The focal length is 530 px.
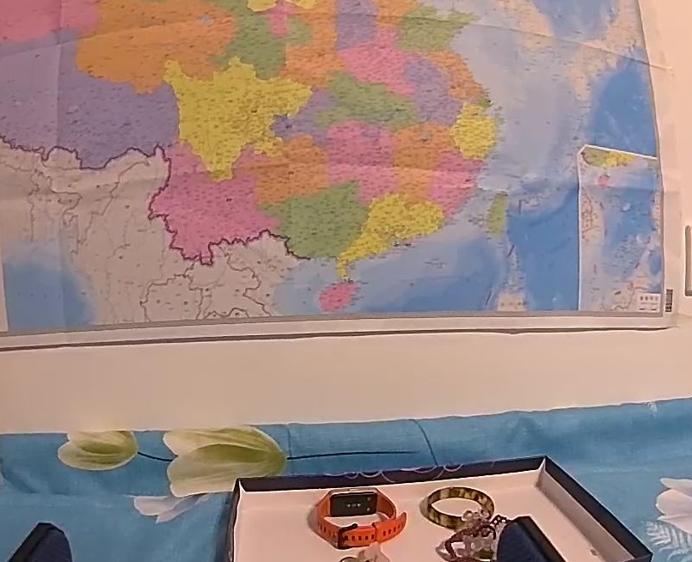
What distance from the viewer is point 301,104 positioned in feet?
1.667

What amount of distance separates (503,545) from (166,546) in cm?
34.3

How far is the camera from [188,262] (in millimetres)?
507

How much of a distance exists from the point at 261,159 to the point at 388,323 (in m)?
0.207

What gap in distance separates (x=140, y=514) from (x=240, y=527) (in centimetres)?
9.4

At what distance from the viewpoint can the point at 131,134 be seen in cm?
49.3

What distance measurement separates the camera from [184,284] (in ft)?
1.667

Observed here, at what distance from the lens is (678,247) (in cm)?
57.9

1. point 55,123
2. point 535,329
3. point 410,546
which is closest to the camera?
point 410,546

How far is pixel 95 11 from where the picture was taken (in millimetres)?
477

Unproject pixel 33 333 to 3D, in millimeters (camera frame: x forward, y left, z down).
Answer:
(490, 330, 46)

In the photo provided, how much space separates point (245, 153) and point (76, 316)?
241mm

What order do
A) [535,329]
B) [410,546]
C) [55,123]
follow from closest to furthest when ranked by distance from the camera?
[410,546]
[55,123]
[535,329]

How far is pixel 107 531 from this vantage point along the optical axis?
37.1 cm

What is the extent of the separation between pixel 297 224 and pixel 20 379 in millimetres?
344

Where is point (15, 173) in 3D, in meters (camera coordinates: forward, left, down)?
(0.477, 0.344, -0.130)

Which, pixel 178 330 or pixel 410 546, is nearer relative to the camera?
pixel 410 546

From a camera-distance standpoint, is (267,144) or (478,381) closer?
(267,144)

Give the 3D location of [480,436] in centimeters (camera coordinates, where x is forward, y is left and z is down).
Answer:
(53.0, -14.5, 16.0)

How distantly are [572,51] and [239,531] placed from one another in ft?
2.019

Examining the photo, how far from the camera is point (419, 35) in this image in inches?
20.46

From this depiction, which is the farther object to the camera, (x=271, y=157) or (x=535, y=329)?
(x=535, y=329)

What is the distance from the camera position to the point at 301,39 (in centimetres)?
50.4
